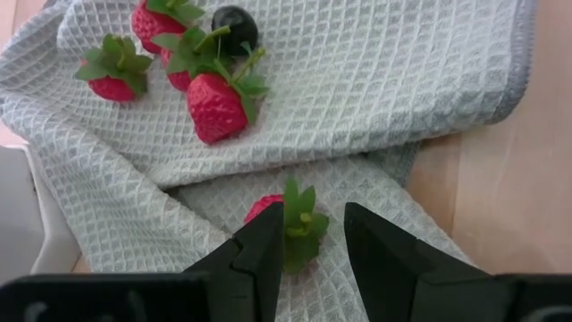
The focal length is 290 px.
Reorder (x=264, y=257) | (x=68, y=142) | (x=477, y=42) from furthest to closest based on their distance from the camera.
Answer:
(x=68, y=142) > (x=477, y=42) > (x=264, y=257)

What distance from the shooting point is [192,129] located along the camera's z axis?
0.163m

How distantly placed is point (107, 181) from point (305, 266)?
0.110 meters

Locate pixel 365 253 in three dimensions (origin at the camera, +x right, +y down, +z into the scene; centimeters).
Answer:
(2.2, 2.6, 8.3)

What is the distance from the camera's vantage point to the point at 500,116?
0.102 m

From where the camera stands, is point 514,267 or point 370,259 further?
point 514,267

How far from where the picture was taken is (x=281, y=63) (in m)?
0.149

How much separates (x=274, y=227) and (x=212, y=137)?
0.247 ft

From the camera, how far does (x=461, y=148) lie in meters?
0.121

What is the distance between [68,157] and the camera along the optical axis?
157 millimetres

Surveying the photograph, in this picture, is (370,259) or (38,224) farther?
(38,224)

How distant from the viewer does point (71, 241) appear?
180mm

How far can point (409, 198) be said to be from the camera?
0.116 m

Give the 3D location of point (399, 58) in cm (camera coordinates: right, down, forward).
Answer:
(4.9, -4.6, 12.6)

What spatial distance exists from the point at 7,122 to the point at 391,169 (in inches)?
8.63

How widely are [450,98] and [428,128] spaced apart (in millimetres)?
12

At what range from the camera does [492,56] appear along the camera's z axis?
102 millimetres

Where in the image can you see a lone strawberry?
(289,217)
